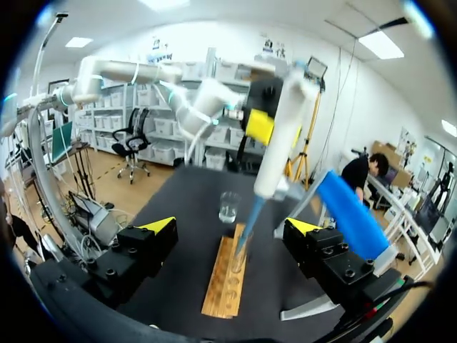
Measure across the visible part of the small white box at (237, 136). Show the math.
Physical span ≈ 22.9 cm
Edge pixels: (237, 128), (237, 146)
Span in pixels = 146 − 128 = 18 px
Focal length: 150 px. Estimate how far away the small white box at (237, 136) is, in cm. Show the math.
Depth = focal length × physical span ÷ span in pixels = 150 × 22.9 ÷ 18 = 190.8 cm
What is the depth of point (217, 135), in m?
1.93
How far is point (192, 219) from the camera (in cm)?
47.4
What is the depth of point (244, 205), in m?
0.59
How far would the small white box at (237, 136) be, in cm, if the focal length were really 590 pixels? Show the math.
Depth = focal length × physical span ÷ span in pixels = 590 × 22.9 ÷ 18 = 750.6 cm
